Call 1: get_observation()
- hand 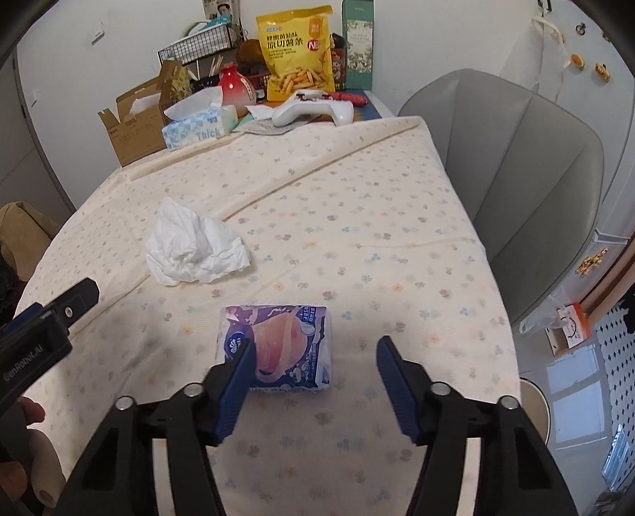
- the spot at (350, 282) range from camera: 18.9 cm
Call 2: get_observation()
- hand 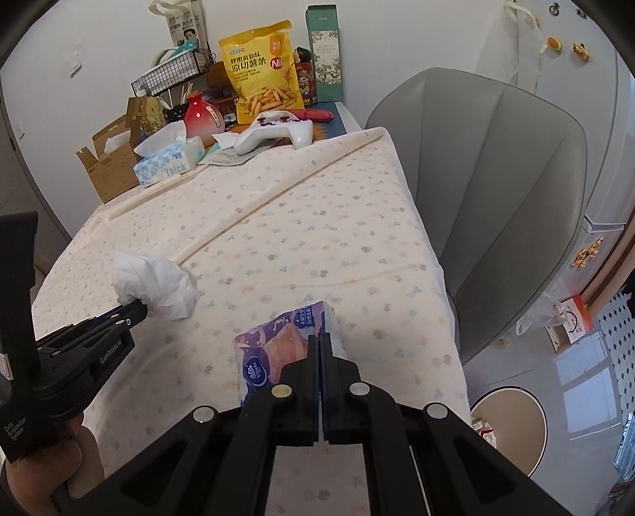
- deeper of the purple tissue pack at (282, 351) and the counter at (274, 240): the counter
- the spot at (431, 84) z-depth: 39.7 cm
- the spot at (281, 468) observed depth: 11.5 cm
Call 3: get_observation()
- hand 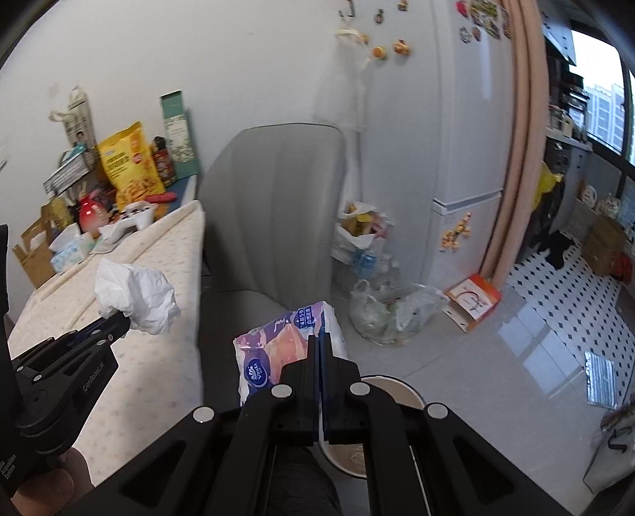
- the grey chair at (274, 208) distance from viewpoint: 57.7 cm
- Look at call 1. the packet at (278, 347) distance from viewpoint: 13.4 cm
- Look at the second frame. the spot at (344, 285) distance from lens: 20.8 cm
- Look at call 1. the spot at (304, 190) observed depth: 27.5 cm
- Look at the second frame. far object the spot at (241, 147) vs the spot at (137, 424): the spot at (241, 147)
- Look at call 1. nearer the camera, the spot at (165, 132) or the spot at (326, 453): the spot at (326, 453)
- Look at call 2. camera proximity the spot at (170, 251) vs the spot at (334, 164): the spot at (170, 251)
